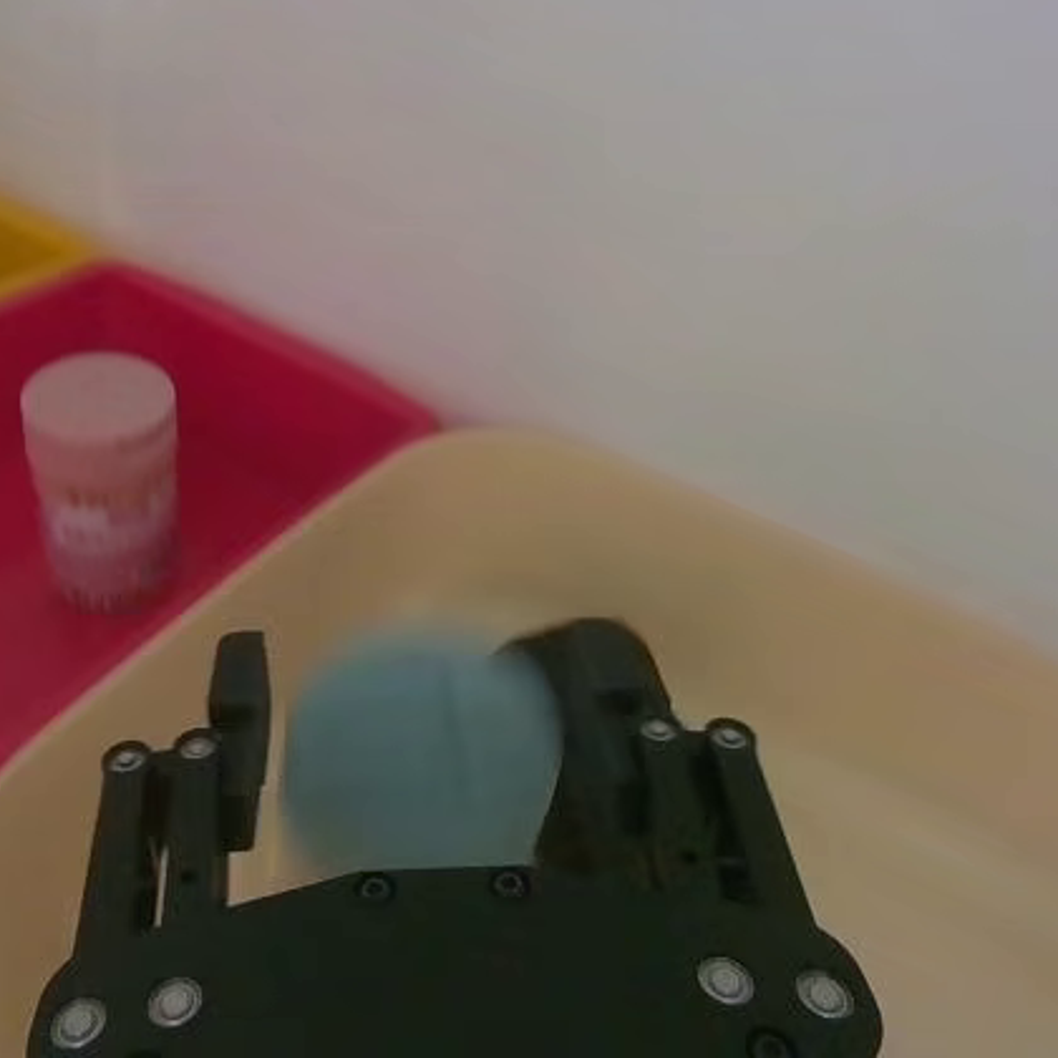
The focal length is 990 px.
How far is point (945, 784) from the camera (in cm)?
30.6
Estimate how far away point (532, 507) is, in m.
0.35
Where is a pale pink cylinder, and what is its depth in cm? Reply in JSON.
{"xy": [99, 409], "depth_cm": 31.7}
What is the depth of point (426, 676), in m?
0.18
